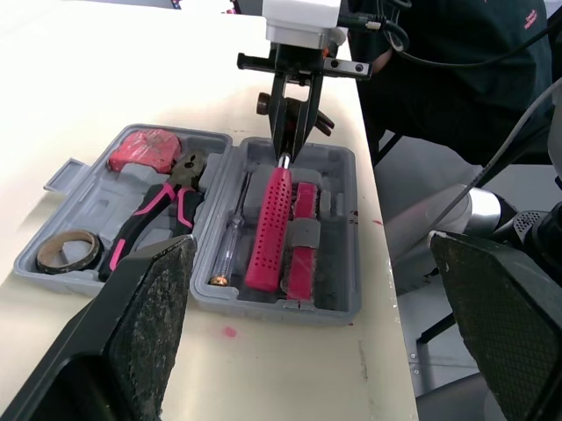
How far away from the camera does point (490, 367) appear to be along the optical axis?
2.96 inches

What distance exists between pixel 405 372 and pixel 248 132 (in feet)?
0.905

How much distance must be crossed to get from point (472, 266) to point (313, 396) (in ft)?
0.509

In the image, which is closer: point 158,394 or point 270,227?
point 158,394

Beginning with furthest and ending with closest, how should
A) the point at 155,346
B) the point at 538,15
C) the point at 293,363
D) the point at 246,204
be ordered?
1. the point at 538,15
2. the point at 246,204
3. the point at 293,363
4. the point at 155,346

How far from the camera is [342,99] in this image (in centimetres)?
45.2

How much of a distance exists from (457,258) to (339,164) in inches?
9.77

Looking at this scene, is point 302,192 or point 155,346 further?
point 302,192

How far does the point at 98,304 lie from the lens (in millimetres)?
62

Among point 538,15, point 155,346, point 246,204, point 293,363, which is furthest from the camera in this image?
point 538,15

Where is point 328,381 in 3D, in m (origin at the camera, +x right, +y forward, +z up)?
(0.027, 0.206, -0.102)

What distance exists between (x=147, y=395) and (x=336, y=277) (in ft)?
0.621

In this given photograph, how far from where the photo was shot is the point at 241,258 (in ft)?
0.836

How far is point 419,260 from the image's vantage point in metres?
0.465

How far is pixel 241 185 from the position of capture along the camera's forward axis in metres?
0.300

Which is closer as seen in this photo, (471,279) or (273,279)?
(471,279)

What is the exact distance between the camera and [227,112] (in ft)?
1.344

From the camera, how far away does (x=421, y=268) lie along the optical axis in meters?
0.474

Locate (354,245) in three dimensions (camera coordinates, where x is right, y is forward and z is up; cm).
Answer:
(5.2, 25.7, -2.5)

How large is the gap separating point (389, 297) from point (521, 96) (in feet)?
2.646

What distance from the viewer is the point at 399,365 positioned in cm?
21.6

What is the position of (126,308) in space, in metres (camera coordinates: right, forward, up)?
(-0.028, 0.062, -0.017)

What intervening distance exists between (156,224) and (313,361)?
154mm
